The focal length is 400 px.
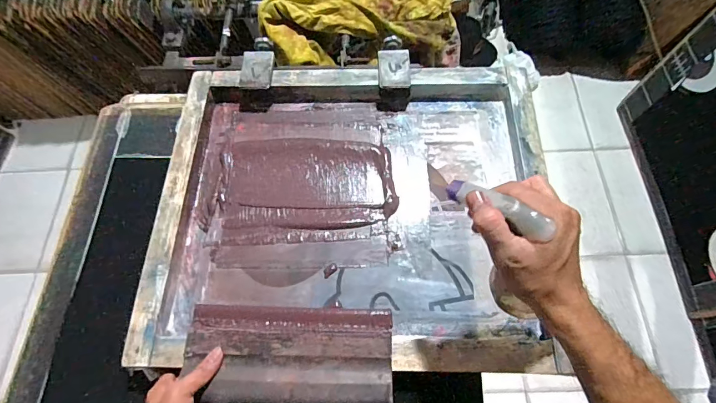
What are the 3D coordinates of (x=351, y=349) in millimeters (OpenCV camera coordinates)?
(-7, 175, 475)

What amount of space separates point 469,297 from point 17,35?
4.749 feet

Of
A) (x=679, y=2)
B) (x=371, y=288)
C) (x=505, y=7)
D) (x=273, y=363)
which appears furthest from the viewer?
(x=505, y=7)

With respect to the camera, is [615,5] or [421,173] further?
[615,5]

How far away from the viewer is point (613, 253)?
50.60 inches

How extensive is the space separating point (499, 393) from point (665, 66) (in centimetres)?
114.8

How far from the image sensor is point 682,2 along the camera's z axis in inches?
53.52

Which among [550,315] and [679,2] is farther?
[679,2]

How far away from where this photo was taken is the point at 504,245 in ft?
1.029

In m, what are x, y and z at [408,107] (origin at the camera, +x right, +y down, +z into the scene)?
(0.086, -0.160, 0.673)

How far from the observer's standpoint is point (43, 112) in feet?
5.366

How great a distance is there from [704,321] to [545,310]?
1241 millimetres

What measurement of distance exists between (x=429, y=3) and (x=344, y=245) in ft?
1.520

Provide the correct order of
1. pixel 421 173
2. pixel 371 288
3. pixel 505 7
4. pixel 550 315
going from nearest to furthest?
pixel 550 315 → pixel 371 288 → pixel 421 173 → pixel 505 7

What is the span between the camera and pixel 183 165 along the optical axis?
0.606 metres

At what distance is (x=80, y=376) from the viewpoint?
56.2 cm

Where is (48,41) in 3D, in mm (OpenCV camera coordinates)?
(-922, -477, 1187)

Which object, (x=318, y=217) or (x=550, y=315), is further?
(x=318, y=217)

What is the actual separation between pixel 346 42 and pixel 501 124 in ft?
1.003

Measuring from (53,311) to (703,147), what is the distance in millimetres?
1616

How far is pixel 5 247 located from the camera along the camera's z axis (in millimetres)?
1559

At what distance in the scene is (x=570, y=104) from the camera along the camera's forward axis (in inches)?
59.32

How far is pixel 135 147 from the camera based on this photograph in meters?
0.672
